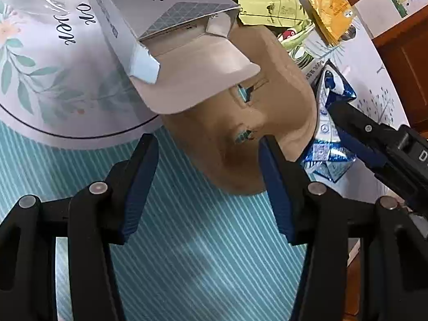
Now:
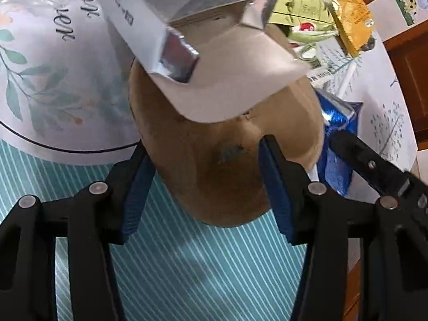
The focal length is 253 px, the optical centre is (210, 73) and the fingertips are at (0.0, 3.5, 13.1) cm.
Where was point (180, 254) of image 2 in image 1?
[182, 242]
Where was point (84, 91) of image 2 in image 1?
[85, 86]
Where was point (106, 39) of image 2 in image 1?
[102, 42]
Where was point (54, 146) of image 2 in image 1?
[61, 134]
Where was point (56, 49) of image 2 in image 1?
[60, 52]
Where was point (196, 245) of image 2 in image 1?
[197, 234]
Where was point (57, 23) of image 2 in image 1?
[60, 30]
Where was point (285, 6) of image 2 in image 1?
[266, 9]
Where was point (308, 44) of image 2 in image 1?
[296, 45]
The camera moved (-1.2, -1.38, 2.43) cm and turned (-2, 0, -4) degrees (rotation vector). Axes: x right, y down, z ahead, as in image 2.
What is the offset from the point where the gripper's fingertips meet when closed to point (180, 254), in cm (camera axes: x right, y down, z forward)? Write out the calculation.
Match in image 1: (182, 242)
Lens distortion: too large to triangulate
Depth by eye: about 13.3 cm
Right of the camera: about -1.9 cm
Down from the camera: about 11.8 cm
Offset = (right, down, depth) - fingertips = (-1.9, 11.8, 13.3) - (0.0, 3.5, 13.1) = (-1.9, 8.3, 0.2) cm
Between the fingers? no
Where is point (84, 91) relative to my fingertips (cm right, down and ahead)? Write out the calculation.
Match in image 1: (85, 86)
Lens distortion: significant, but it mostly cancels in the depth
Corrected for the turn = (85, 86) rotated by (2, 0, 4) degrees = (85, 68)
Parallax in y = 68 - 91 = -23 px
Pixels from centre = 68 - 73 = -5 px
Depth = (focal length * move down - pixels from centre * move ahead) / parallax = (253 * (-1.38) - (-5) * 2.43) / (-23) = (-349.14 - (-12.15)) / (-23) = -336.99 / (-23) = 14.7 cm
Right of the camera: about -8.0 cm
Down from the camera: about 1.2 cm
Offset = (right, down, depth) - fingertips = (-8.0, 1.2, 14.7) - (0.0, 3.5, 13.1) = (-8.0, -2.3, 1.6) cm
Between the fingers? no
